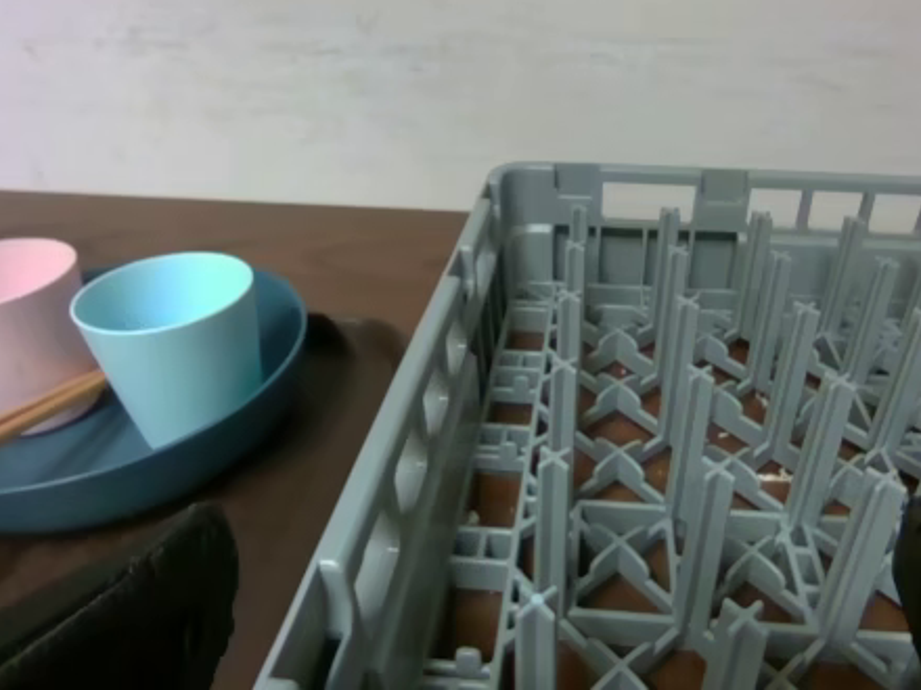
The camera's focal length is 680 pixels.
Operator: Are you pointing at the pegged grey rack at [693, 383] closely enough that the miss is under 4 cm? Write 1 for yes and 0 for no.
Robot: 0
Operator: how far ahead along the gripper direction is the light blue cup
Measure in centimetres.
Robot: 18.3 cm
Operator: If you want to line up with the light blue cup, is it a left or a right move?
Robot: left
